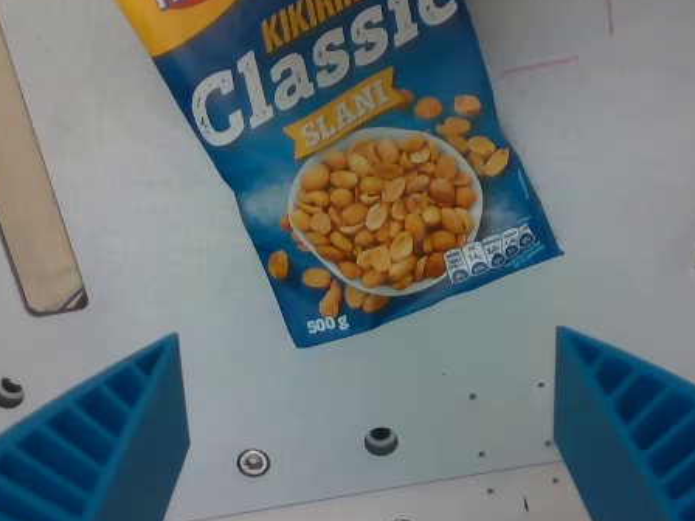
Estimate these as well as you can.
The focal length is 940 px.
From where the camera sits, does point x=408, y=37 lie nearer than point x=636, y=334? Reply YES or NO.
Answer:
YES
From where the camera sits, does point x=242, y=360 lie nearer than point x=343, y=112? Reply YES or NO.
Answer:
NO
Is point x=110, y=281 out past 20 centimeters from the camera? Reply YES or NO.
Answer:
YES
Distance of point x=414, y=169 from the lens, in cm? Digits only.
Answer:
34.9
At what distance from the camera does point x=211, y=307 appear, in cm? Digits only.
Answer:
38.4
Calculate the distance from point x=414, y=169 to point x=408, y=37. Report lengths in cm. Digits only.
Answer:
4.8
